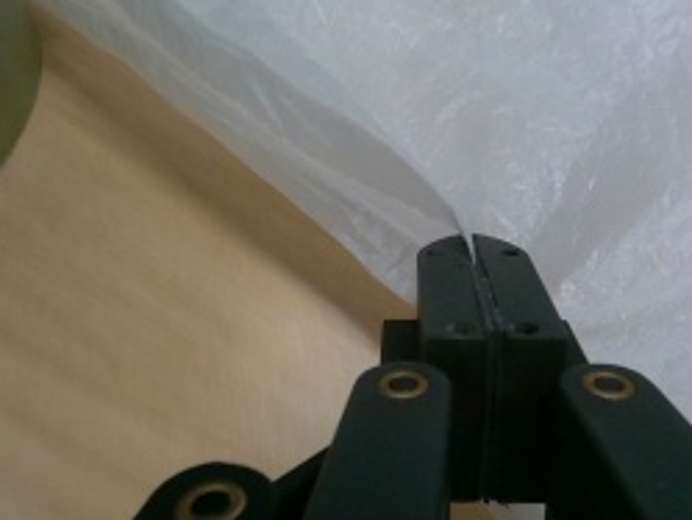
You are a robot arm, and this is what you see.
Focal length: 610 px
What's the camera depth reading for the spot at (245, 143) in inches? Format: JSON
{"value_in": 6.0}
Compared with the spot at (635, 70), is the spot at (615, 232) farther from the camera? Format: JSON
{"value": false}
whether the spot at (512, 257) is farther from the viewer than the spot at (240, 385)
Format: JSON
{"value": false}
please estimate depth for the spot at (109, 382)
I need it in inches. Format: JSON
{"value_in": 5.1}
